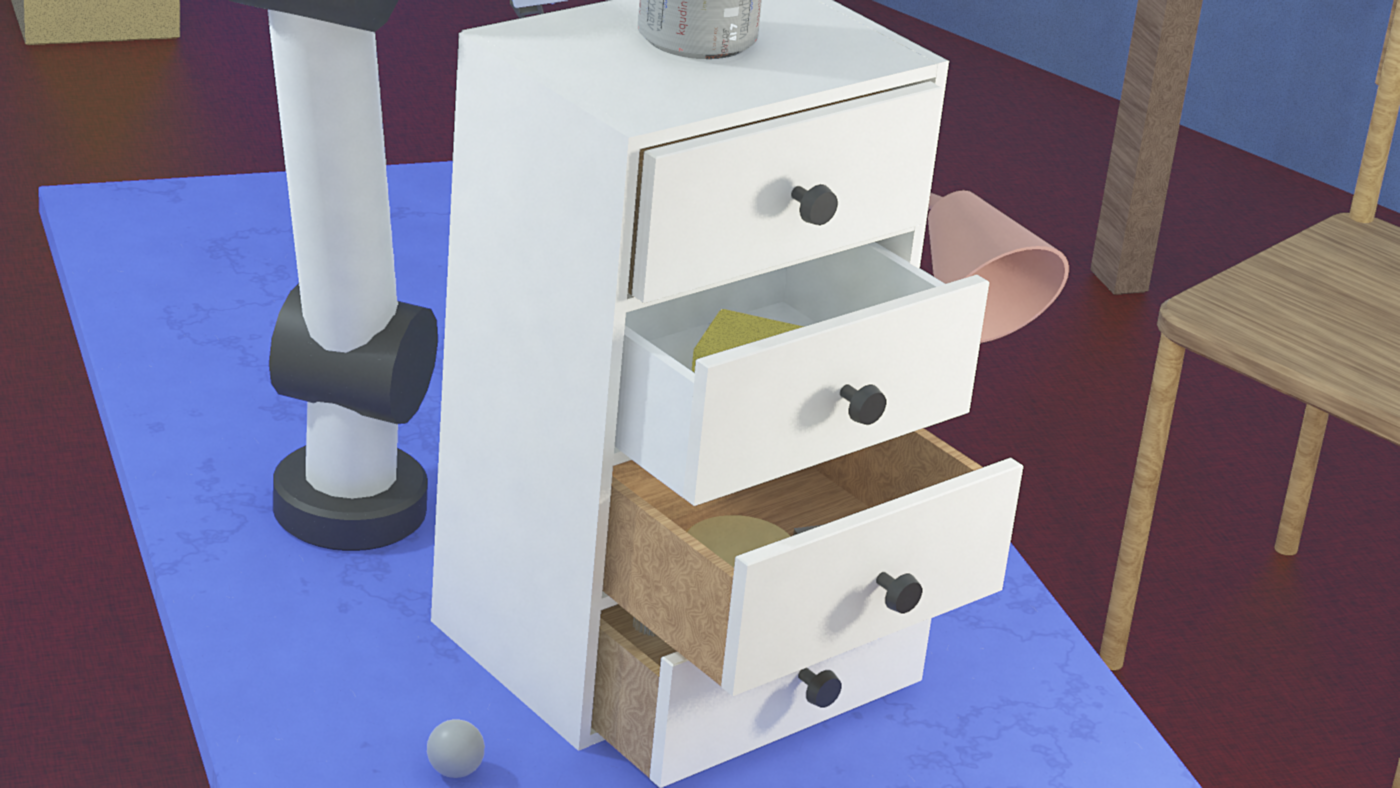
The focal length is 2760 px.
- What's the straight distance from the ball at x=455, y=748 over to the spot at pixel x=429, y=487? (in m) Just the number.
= 0.39
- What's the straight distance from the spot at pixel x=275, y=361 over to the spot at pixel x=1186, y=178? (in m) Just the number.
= 2.59
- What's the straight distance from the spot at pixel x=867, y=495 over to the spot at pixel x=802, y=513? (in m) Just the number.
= 0.05
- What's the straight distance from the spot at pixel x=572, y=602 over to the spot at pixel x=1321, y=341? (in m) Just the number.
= 1.30
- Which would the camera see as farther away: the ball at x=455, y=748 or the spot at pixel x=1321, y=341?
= spot at pixel x=1321, y=341
